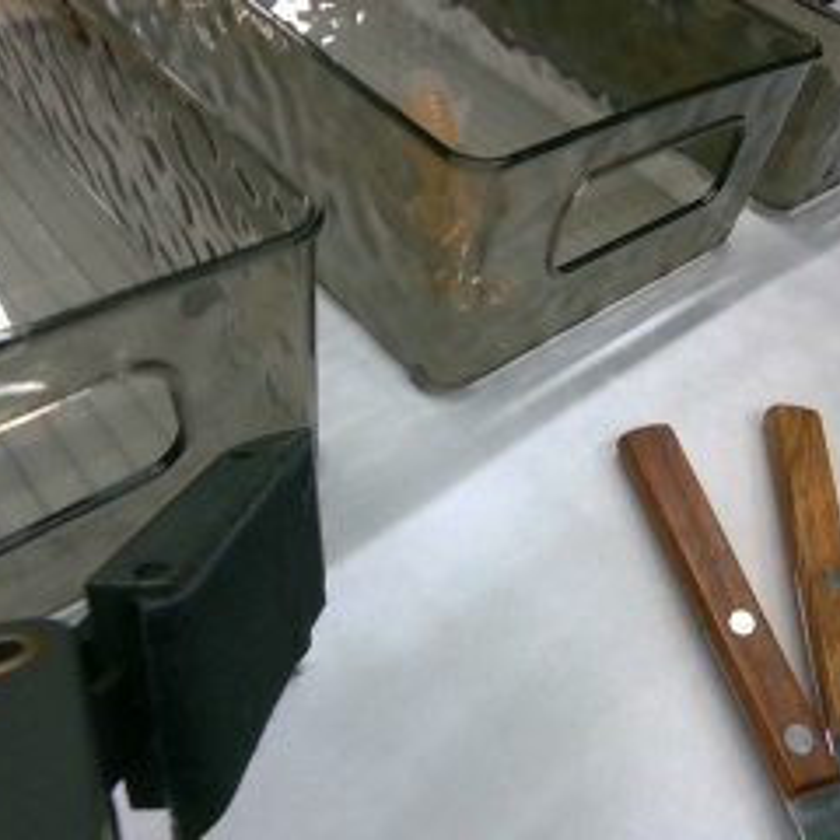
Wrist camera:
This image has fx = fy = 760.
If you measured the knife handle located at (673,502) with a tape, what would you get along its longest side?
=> 9.4 cm
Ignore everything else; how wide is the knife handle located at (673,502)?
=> 1.5 cm
